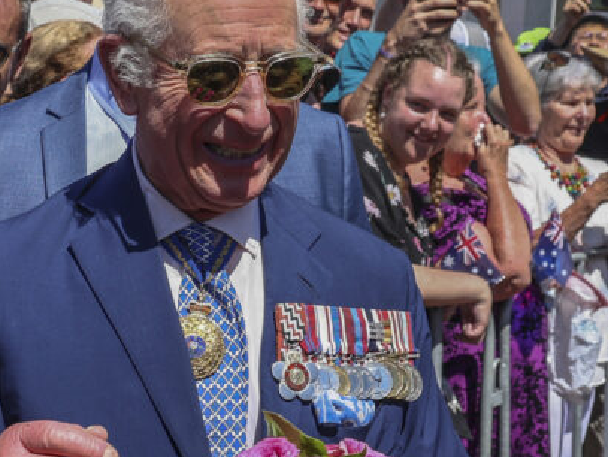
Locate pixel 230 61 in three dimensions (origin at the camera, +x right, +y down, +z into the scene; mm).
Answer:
(-126, -286, 2018)

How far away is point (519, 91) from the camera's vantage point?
503 centimetres

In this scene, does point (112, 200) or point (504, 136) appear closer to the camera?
point (112, 200)

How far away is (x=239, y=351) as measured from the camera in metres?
2.12

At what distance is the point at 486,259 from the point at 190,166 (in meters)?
2.14

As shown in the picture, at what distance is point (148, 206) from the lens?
7.03 feet

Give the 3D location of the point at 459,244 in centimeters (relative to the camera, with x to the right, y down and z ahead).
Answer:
(53, 5, 406)

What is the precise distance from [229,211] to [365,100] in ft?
7.54

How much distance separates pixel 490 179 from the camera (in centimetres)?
427

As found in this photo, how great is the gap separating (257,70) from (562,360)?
3.02 m

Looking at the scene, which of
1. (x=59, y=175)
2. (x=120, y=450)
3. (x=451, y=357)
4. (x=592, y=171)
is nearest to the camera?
(x=120, y=450)

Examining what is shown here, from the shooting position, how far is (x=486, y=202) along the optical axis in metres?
4.36

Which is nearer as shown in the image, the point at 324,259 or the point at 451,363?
the point at 324,259

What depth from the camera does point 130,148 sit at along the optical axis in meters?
2.23

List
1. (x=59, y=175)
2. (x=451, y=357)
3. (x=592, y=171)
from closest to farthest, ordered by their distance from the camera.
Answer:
1. (x=59, y=175)
2. (x=451, y=357)
3. (x=592, y=171)

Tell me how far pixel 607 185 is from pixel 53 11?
232 centimetres

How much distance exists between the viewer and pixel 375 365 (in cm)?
214

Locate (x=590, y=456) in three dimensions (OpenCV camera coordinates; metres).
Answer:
(1.29, 1.02, 5.33)

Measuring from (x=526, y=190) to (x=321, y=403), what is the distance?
2947mm

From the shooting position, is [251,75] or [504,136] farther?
[504,136]

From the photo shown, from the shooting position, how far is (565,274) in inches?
178

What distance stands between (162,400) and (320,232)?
507 mm

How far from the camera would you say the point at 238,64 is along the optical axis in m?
2.03
